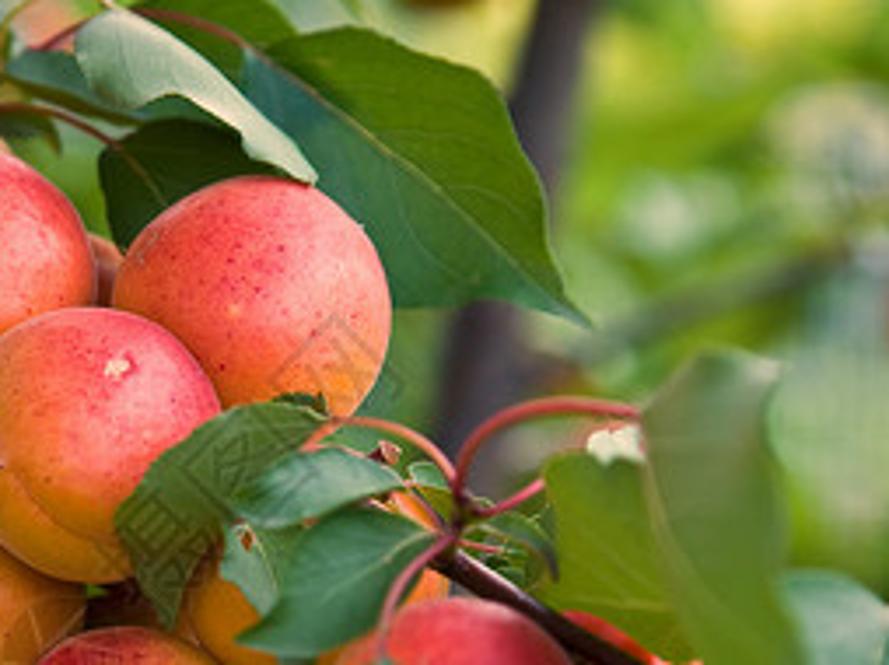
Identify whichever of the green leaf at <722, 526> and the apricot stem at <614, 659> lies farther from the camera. The apricot stem
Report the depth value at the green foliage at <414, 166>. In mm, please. ~470 mm
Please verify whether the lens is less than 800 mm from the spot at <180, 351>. Yep
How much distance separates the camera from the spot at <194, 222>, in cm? ~42.8 cm
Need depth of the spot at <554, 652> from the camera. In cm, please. ~38.9 cm
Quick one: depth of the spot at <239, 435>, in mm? ~395 mm
